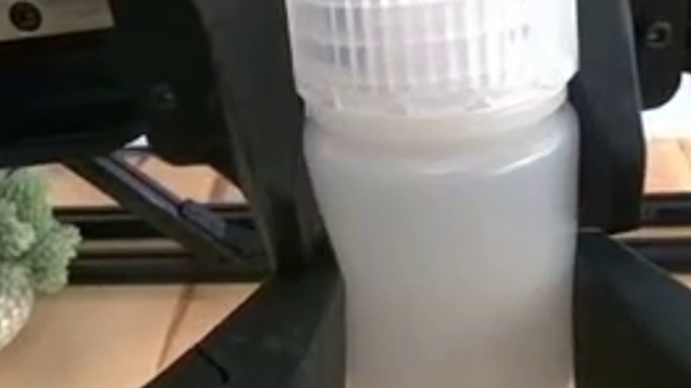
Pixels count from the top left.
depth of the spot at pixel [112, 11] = 0.14m
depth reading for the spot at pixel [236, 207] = 0.68m
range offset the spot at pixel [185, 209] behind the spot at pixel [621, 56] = 0.50m
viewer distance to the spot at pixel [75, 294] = 0.63m
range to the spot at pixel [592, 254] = 0.10m
